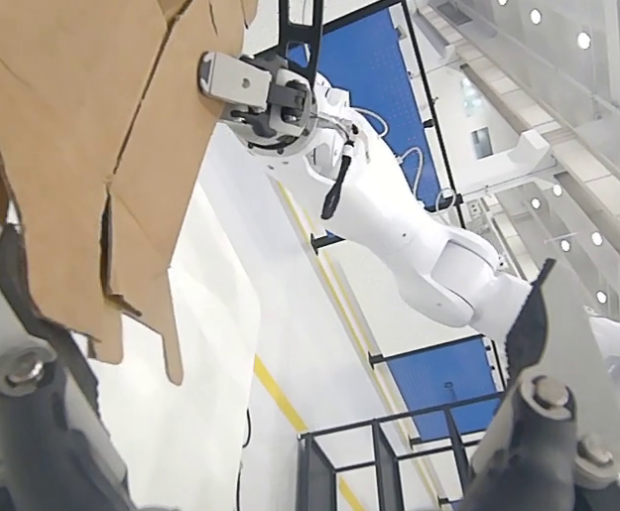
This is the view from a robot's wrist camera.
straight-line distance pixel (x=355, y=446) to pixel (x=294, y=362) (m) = 0.69
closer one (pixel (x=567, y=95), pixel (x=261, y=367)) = pixel (x=261, y=367)
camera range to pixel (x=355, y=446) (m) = 2.86
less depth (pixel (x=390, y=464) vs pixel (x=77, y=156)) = pixel (x=77, y=156)
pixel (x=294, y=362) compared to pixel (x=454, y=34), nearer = pixel (x=294, y=362)
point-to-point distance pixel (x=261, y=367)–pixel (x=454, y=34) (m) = 5.78
